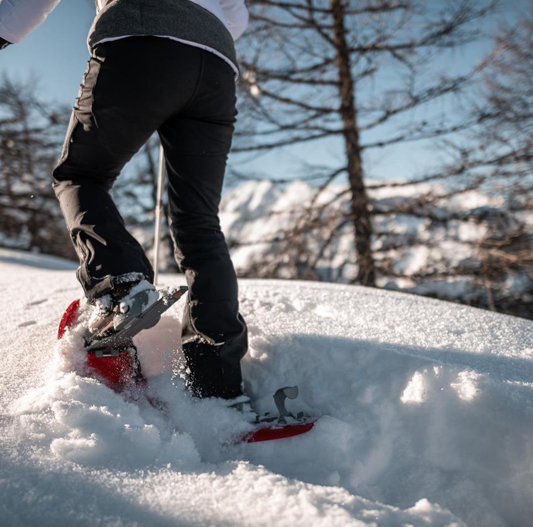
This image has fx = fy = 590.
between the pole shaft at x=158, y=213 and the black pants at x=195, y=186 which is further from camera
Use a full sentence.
Of the two, the pole shaft at x=158, y=213 and the black pants at x=195, y=186, the farther is the pole shaft.

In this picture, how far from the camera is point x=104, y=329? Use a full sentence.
The estimated depth of point x=104, y=329 from the camera is 1.21 m.

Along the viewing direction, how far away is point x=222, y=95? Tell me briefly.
Measured from the camera, point x=222, y=95 is 1.28 m away.

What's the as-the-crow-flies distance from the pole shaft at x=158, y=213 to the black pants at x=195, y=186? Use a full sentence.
Measured in 3D, the distance from the pole shaft at x=158, y=213 to the black pants at x=195, y=186 is 0.66 m.

